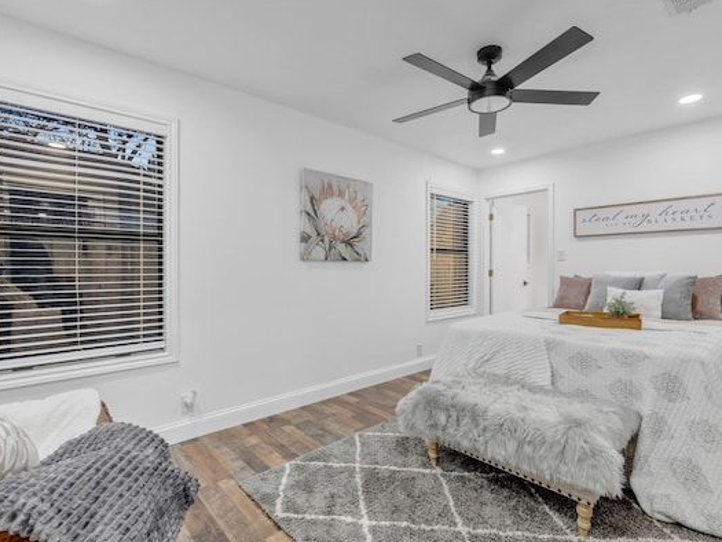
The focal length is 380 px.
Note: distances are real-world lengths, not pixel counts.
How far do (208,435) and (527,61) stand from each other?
307 cm

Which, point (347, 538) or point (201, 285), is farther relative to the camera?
point (201, 285)

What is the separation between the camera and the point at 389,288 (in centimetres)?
402

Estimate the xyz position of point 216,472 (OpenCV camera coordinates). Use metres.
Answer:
(-0.82, 1.17, 2.32)

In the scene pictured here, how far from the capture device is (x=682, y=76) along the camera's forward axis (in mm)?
2432

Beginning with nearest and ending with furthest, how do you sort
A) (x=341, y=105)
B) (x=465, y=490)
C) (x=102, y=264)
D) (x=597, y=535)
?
(x=597, y=535) → (x=465, y=490) → (x=102, y=264) → (x=341, y=105)

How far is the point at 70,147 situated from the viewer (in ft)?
7.82

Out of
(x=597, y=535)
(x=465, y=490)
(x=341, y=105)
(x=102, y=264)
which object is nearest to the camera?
(x=597, y=535)

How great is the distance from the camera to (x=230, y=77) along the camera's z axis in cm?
278

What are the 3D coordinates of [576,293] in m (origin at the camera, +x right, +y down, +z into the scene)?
(2.07, 0.22, 3.52)

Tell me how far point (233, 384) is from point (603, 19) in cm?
329

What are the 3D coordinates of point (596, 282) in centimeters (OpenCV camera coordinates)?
(218, 11, 339)

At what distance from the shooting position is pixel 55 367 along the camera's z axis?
7.71 ft

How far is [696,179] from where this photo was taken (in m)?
3.21

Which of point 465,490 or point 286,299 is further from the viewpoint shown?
point 286,299

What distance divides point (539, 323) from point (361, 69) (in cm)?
219

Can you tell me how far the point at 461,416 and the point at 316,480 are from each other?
0.87m

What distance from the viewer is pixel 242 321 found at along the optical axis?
3.02 metres

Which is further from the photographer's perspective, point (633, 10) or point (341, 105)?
point (341, 105)

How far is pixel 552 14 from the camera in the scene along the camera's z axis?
6.22 feet

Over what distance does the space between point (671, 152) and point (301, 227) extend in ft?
11.4

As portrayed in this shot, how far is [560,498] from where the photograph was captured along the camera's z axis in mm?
1856

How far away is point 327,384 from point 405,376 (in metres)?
1.00
